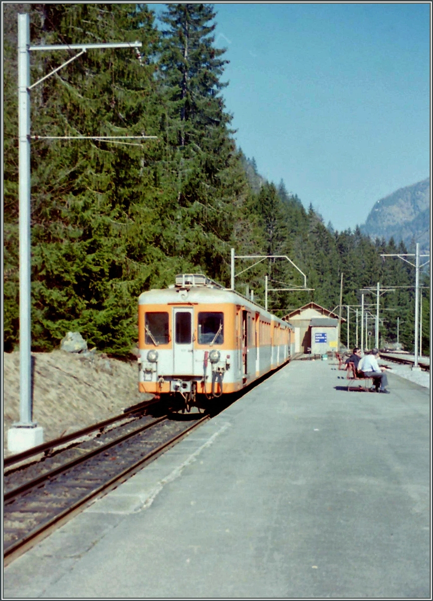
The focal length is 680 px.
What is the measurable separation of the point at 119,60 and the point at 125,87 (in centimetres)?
244

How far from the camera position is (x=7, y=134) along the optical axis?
1800cm

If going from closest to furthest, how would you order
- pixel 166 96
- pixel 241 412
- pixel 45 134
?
pixel 241 412 → pixel 45 134 → pixel 166 96

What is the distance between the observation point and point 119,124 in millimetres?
27031

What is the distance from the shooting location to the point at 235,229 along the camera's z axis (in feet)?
182

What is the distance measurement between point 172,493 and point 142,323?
8.08 m

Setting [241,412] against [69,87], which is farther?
[69,87]

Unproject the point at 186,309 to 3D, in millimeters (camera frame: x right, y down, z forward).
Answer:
(-674, 210, 15383)

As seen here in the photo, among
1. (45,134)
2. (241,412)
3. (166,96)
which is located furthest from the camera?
(166,96)

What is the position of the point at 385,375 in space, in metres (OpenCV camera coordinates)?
(4.94, 2.20, 19.89)

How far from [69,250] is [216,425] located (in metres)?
9.83

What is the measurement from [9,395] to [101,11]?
16.6 m

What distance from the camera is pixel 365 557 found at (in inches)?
220

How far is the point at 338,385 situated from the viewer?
871 inches

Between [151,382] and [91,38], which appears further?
[91,38]

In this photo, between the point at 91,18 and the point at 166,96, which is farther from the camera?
the point at 166,96

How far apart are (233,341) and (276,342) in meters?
15.3

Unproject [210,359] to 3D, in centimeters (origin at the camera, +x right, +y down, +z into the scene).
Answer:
(-13, 130, 1495)

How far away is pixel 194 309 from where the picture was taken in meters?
15.3

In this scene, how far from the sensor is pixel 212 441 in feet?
37.1

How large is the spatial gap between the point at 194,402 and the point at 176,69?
30.7 m

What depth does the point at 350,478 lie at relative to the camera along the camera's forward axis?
8.48m

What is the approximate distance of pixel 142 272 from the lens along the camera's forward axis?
2577 cm
